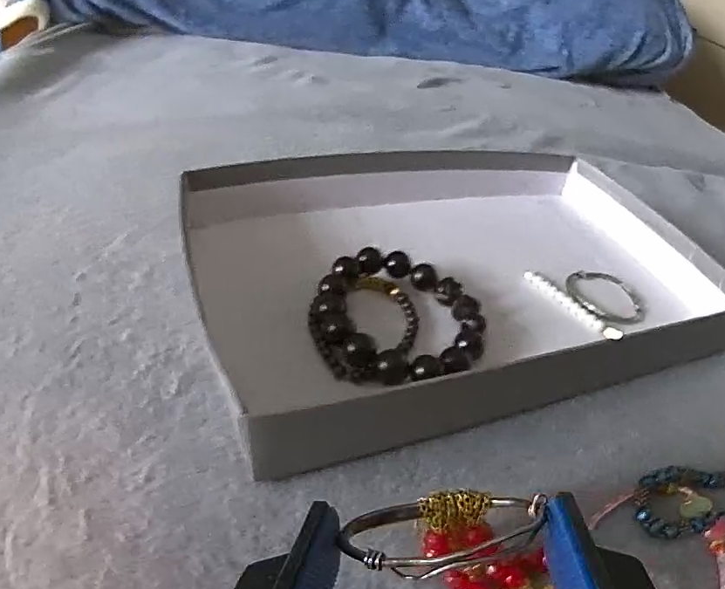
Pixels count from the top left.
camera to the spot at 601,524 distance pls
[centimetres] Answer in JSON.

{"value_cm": 17.2}

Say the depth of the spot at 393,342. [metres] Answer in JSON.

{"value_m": 0.243}

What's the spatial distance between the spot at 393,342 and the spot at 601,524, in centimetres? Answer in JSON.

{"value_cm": 12.0}

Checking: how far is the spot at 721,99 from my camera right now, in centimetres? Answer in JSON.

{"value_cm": 140.6}

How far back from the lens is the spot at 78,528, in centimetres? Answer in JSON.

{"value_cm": 15.4}

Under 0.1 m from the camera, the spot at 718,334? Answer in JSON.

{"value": false}

